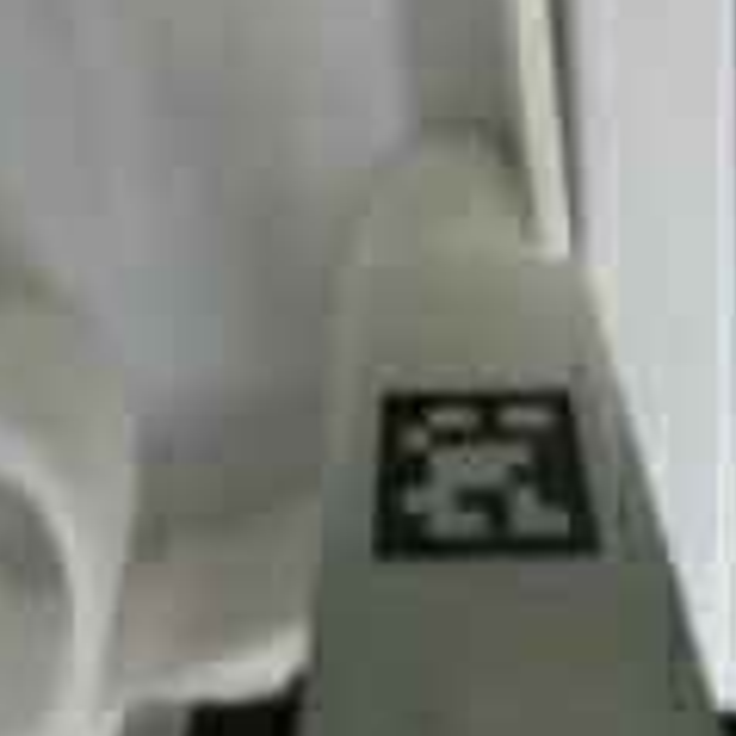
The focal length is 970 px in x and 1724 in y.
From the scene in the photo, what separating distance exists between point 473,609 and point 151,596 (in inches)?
3.95

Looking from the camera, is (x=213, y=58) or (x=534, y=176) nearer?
(x=534, y=176)

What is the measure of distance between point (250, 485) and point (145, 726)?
3.43 inches

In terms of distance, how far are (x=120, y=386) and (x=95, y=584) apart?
0.079 ft

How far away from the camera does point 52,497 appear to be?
140 mm

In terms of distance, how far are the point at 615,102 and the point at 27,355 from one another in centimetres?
9.0

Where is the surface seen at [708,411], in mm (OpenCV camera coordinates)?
(47, 3, 133)

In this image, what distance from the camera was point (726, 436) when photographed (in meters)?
0.134

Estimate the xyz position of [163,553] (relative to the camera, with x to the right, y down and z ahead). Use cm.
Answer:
(-3.4, 1.7, 16.9)

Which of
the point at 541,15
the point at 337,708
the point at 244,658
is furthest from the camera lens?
the point at 244,658

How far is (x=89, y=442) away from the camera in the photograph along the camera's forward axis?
149 millimetres

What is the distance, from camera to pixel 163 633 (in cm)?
15.9

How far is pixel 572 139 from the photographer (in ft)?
0.414

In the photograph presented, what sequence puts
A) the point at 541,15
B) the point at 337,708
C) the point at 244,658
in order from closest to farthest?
1. the point at 337,708
2. the point at 541,15
3. the point at 244,658

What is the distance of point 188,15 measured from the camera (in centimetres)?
15.0

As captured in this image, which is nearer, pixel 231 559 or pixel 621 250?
pixel 621 250

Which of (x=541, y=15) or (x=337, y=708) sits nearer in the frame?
(x=337, y=708)

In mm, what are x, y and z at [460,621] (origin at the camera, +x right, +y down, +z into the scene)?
(7, 11, 74)

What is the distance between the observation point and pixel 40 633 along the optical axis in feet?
0.518

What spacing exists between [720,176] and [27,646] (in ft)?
0.361

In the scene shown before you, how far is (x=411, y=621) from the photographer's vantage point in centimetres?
7.4

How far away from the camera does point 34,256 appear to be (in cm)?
15.8

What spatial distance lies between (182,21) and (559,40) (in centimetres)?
5.9
